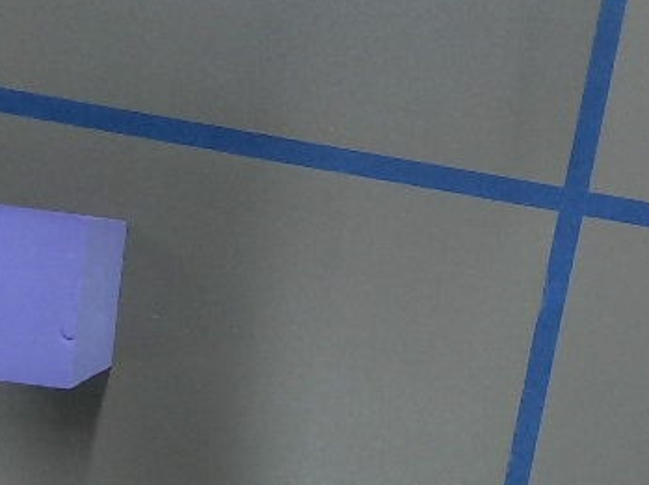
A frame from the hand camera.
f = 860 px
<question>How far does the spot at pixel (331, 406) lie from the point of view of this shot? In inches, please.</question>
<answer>13.3 inches.</answer>
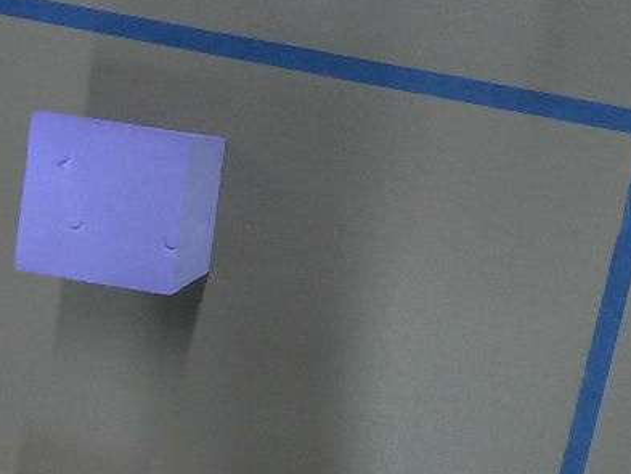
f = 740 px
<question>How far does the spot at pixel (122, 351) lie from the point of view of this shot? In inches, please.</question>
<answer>13.4 inches.</answer>
